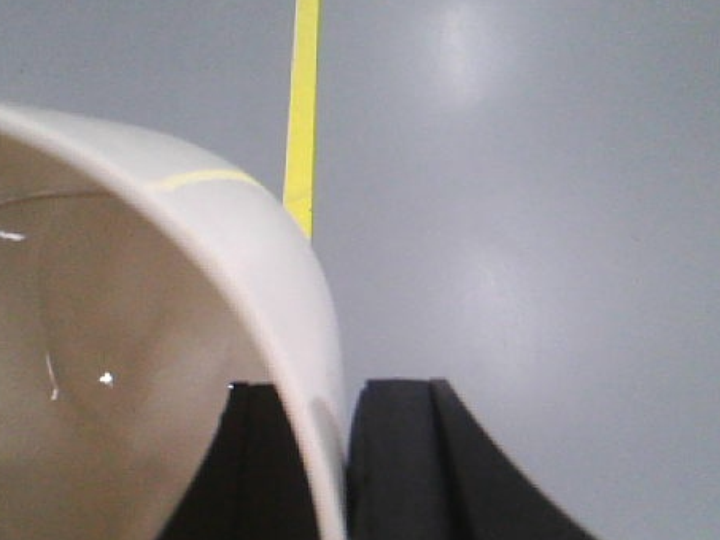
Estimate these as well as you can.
Which is further into the scene, the point at column 67, row 391 or the floor at column 595, row 188? Format: JSON
Answer:
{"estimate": "floor"}
Between the spot at column 80, row 431 and the spot at column 663, row 204, which is nearer the lens? Format: JSON
Answer:
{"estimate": "spot at column 80, row 431"}
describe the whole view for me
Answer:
A glossy white curved object with a brownish, see-through-looking inner area fills the left side, very close to the camera. Dark gripper-like parts poke in at the bottom edge. Behind them is a smooth grey surface with a yellow line and some soft light reflections.
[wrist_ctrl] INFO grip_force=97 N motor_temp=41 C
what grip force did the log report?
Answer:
97 N
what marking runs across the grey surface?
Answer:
a straight yellow stripe
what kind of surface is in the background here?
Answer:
It's a smooth, plain grey surface with a slight sheen, possibly a floor.
